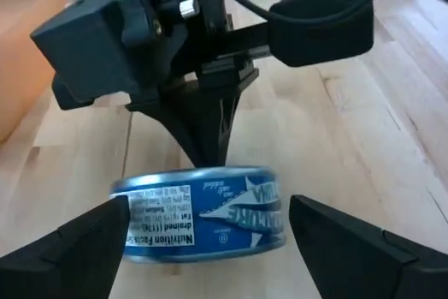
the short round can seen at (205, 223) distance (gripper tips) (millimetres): 13
